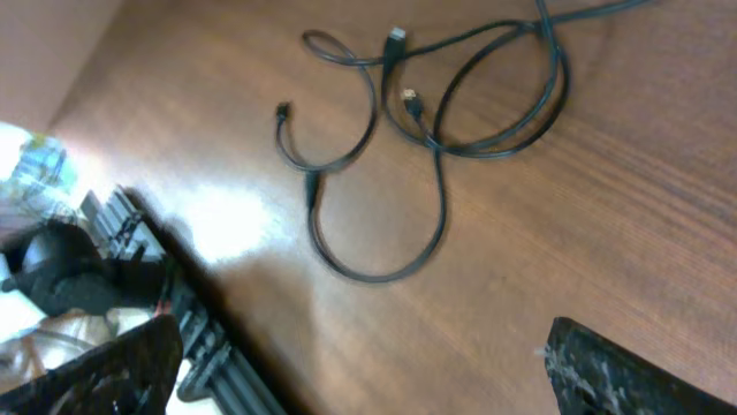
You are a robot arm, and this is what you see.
Give me the depth of the surface at <498, 249>. Use millimetres. Format: JSON
=> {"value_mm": 316}
Give me the depth of the surface at <161, 355>. Use millimetres. Format: JSON
=> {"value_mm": 87}
Give me the depth of the surface at <387, 330>. Use millimetres. Format: JSON
=> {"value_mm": 344}
